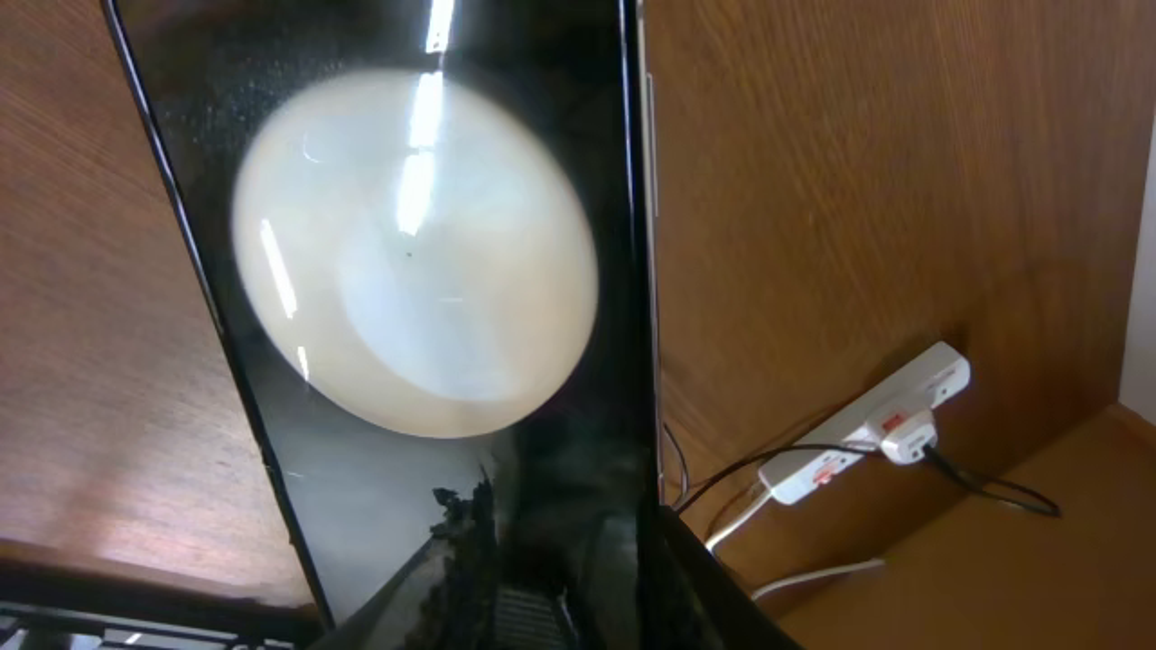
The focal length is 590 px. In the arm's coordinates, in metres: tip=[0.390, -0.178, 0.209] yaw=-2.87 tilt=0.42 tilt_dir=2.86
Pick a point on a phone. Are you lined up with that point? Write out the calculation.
Phone: at (403, 143)
Where the gripper would land: (573, 533)
Offset right in the picture ≈ -0.014 m
Offset up in the picture ≈ 0.059 m
Picture right, in the arm's axes = (cos(yaw), sin(yaw)) = (cos(-2.87), sin(-2.87)) = (-0.963, -0.268)
Picture up, in the arm's axes = (-sin(yaw), cos(yaw)) = (0.268, -0.963)
Move = offset right × picture right + offset up × picture up = -0.014 × (-0.963, -0.268) + 0.059 × (0.268, -0.963) = (0.029, -0.053) m
Target = tip + move = (0.390, -0.178) + (0.029, -0.053) = (0.419, -0.231) m
Distance to move = √(0.029² + (-0.053)²) = 0.060 m
Lined up (within 0.02 m)? 0.060 ≥ 0.02, so no
